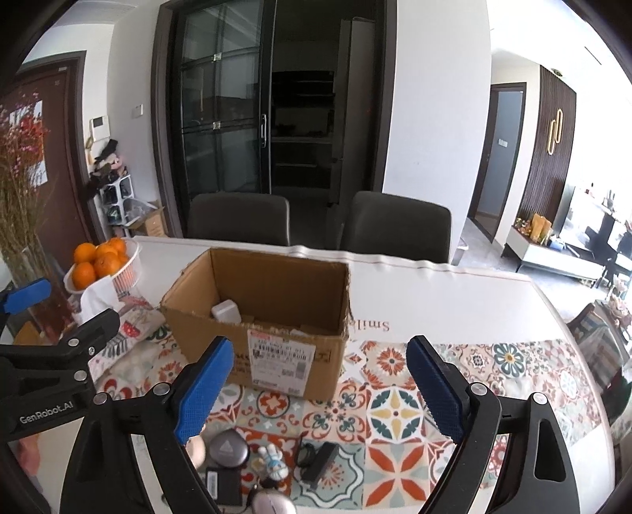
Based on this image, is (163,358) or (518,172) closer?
(163,358)

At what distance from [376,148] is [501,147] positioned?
3.050 metres

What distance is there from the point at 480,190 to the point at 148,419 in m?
4.130

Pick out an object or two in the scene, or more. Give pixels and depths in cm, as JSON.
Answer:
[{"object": "small blue-and-white figurine", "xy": [273, 460], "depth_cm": 23.0}, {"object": "small white block", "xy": [226, 310], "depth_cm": 39.9}]

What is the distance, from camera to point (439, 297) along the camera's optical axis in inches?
21.02

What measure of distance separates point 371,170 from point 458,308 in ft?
3.724

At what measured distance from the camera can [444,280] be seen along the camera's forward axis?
590mm

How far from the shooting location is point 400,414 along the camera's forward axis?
309mm

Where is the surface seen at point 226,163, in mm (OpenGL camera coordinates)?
(-635, 740, -1454)

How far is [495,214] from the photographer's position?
314.8 centimetres

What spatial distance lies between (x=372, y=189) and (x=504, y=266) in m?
1.890

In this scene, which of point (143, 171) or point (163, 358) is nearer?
point (163, 358)

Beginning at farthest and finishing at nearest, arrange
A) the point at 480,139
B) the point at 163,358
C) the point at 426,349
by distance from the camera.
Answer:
the point at 480,139 → the point at 163,358 → the point at 426,349

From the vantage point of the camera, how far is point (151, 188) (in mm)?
1468

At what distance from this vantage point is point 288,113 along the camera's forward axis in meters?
2.862

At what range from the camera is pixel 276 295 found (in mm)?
406

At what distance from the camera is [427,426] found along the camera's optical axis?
287mm

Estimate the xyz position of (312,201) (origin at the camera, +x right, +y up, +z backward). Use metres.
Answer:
(-0.086, 0.879, -2.955)
